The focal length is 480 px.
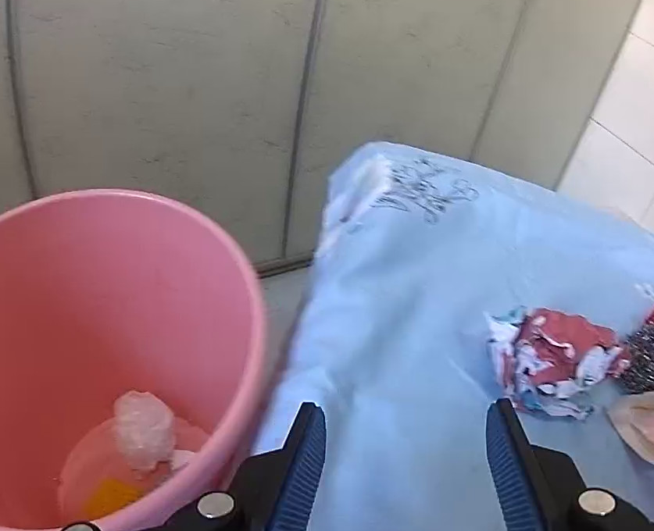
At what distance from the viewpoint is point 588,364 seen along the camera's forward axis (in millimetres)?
202

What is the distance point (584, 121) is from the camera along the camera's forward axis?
3.410ft

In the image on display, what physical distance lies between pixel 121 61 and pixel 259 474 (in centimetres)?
56.9

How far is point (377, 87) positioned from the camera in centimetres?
72.3

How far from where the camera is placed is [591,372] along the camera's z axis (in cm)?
19.8

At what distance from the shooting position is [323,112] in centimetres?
71.3

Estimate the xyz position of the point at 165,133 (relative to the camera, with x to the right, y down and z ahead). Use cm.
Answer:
(-22.4, -17.8, 61.4)

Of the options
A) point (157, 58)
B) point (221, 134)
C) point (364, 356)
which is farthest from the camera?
point (221, 134)

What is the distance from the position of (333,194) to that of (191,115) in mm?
320

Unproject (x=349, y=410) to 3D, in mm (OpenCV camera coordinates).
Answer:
(9, 66, 212)

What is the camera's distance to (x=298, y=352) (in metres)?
0.23

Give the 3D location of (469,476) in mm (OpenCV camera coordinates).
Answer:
(62, 96, 195)

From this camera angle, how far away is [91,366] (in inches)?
14.31

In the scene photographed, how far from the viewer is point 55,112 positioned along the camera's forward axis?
1.681 ft

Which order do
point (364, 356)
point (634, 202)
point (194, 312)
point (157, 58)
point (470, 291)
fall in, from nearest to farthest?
point (364, 356), point (470, 291), point (194, 312), point (157, 58), point (634, 202)

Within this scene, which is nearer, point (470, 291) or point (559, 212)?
point (470, 291)

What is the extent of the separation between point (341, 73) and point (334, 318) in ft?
1.74

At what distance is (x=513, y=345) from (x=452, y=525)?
9.0cm

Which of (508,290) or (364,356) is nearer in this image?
(364,356)

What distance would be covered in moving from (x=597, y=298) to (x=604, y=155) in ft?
3.05

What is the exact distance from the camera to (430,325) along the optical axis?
260 mm

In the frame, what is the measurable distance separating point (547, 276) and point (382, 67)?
507mm

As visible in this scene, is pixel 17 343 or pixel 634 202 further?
pixel 634 202
